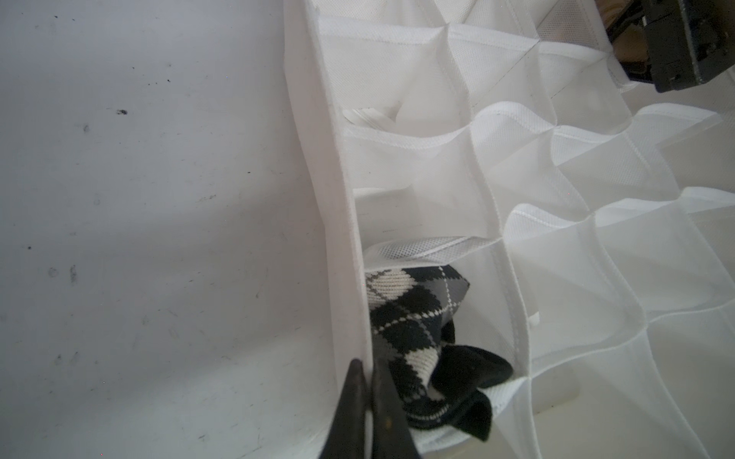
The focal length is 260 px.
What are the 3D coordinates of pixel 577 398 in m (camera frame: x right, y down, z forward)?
(0.154, 0.119, 0.188)

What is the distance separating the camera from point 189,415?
154mm

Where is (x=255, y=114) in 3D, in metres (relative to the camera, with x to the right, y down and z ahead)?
(-0.090, -0.084, 0.211)

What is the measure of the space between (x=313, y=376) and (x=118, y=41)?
281 millimetres

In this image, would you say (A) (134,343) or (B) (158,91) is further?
(B) (158,91)

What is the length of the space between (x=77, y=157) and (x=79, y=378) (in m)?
0.13

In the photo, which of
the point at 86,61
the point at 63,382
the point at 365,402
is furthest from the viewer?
the point at 86,61

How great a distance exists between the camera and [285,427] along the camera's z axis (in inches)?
6.37

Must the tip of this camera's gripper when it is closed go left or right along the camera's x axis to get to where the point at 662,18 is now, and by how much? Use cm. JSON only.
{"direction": "right", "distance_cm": 17.4}

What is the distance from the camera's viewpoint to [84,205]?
0.558ft

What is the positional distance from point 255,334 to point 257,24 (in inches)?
9.72

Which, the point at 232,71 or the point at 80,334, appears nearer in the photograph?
the point at 80,334

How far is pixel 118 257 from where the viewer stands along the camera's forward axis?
0.548ft

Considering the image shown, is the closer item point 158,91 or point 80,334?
point 80,334

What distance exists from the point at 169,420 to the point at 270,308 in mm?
78

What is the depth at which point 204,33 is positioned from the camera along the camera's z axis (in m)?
0.22

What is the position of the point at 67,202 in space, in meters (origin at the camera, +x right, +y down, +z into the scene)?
(-0.196, -0.013, 0.169)

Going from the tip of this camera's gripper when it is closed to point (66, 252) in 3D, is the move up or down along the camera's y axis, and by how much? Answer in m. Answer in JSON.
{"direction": "up", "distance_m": 0.034}

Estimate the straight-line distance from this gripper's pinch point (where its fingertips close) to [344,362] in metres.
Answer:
0.02

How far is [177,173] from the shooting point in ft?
0.61

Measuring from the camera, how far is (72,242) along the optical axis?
164 mm

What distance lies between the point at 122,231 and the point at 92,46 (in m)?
0.14

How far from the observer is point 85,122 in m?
0.18

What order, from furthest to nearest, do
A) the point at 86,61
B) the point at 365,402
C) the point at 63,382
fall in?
the point at 86,61 > the point at 63,382 > the point at 365,402

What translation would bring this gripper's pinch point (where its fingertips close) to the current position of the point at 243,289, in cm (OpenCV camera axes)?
(-8.3, -0.9, 8.3)

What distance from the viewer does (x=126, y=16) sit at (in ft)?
0.69

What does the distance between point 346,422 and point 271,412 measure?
0.424ft
